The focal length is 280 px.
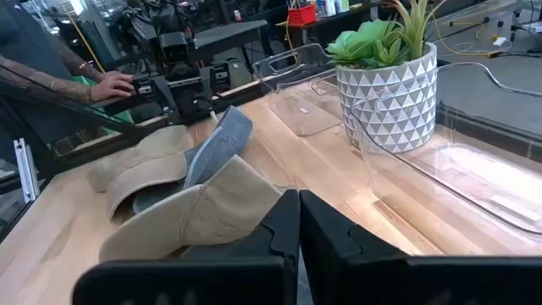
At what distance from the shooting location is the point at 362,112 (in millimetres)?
373

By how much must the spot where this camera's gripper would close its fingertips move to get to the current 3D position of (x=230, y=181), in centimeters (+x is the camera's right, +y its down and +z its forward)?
(-4.8, 0.5, 12.5)

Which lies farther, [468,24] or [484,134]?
[468,24]

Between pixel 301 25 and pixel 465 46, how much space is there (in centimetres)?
200.5

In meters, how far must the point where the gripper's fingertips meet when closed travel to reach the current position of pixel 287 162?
0.339

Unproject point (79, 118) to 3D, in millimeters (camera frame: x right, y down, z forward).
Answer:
(-470, -85, 655)

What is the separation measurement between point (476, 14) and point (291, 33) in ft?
9.281

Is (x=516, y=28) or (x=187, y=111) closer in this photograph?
(x=187, y=111)

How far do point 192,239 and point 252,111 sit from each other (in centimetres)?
45.7

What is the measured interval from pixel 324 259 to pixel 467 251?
0.242m

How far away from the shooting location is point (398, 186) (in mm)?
333

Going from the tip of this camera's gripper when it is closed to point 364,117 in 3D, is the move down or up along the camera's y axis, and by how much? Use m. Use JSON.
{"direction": "up", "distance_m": 0.068}

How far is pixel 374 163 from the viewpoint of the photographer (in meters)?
0.387

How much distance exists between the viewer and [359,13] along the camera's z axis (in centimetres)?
267.8

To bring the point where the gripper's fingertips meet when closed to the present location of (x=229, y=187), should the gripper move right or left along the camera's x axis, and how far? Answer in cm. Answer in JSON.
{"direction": "left", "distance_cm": 4.9}

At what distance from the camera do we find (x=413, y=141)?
0.378 m

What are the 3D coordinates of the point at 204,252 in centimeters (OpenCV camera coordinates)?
(-7.0, 9.8, 27.1)

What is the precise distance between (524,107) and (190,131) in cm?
63.3

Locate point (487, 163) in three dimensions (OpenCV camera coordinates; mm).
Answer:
(255, 13, 328)

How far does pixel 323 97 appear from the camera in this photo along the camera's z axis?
0.506 m

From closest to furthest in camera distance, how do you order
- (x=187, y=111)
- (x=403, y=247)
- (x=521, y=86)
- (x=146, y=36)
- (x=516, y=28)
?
(x=403, y=247) → (x=146, y=36) → (x=187, y=111) → (x=521, y=86) → (x=516, y=28)

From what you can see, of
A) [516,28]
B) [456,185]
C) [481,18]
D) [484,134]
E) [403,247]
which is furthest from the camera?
[481,18]

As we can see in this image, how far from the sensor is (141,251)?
27.1cm

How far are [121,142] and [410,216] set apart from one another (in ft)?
2.257

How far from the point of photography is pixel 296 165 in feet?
1.415

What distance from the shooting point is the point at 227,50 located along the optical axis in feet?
3.795
